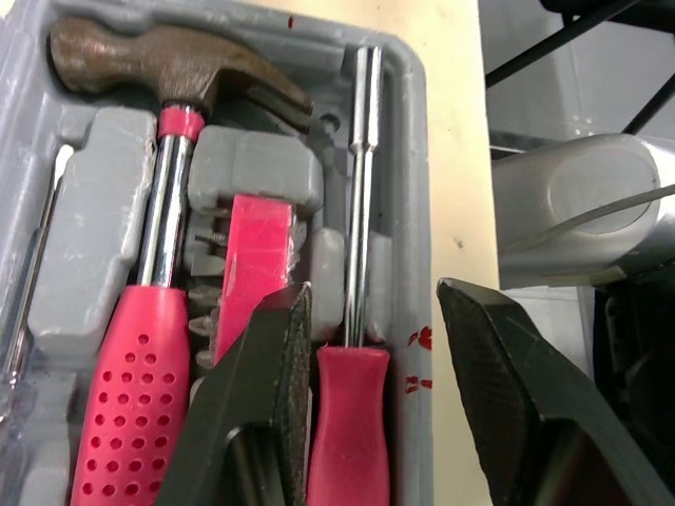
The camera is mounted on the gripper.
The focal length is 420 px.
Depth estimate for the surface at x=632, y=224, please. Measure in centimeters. roughly 23.1 cm
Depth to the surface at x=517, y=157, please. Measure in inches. roughly 11.3 in
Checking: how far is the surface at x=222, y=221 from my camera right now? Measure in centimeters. roughly 11.3 cm
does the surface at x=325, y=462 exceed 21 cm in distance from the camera no
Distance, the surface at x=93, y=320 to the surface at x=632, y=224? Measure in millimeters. roughly 261 mm
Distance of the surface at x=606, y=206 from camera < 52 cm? yes
